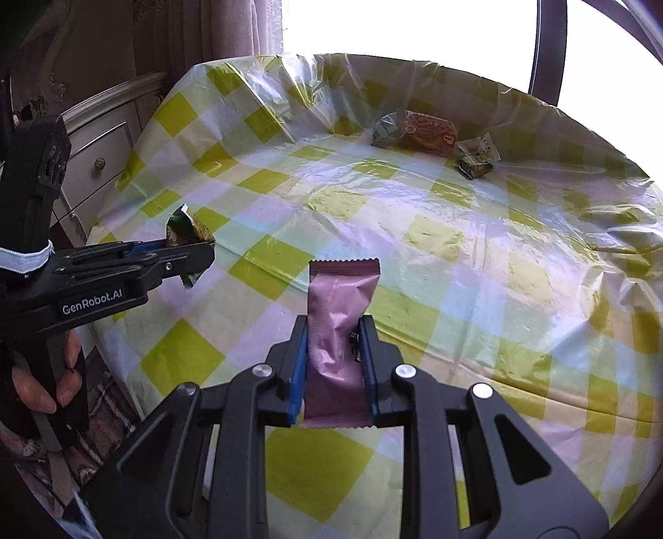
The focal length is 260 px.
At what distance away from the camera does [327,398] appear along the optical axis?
9.2 cm

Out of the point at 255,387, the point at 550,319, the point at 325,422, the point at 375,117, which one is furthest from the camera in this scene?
the point at 375,117

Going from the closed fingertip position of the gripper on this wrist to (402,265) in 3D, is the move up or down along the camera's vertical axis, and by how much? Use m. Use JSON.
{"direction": "up", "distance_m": 0.032}

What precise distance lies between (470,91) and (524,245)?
0.330m

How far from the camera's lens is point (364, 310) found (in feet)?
0.377

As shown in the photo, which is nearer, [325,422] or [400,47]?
[325,422]

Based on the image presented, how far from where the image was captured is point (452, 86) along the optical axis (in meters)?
0.367

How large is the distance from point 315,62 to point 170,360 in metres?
0.602

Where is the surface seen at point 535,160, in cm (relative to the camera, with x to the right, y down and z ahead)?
(37.0, -18.4, 33.5)

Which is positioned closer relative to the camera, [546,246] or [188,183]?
[546,246]

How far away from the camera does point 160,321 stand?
169 mm

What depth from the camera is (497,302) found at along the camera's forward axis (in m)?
0.181

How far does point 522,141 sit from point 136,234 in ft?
2.058

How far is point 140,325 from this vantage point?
165 millimetres

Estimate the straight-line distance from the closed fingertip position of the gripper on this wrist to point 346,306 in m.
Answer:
0.023

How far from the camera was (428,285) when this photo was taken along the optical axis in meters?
0.196

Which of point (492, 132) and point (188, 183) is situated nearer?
point (188, 183)

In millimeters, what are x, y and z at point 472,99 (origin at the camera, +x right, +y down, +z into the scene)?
(259, -304, 361)

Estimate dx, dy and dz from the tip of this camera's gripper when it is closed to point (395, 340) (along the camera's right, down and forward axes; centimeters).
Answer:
(3.9, 1.7, 3.4)

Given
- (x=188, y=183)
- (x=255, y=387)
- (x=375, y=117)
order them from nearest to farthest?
(x=255, y=387) < (x=188, y=183) < (x=375, y=117)

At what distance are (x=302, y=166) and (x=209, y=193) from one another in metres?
0.137

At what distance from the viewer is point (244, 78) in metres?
0.340

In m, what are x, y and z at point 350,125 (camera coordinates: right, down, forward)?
(0.030, -0.264, 0.448)

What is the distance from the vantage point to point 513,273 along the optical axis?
0.203 meters

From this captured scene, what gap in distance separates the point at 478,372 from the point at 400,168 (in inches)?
11.63

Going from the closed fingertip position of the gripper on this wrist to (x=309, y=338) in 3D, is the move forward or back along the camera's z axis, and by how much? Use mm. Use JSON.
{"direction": "back", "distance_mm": 23}

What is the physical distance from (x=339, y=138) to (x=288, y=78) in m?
0.166
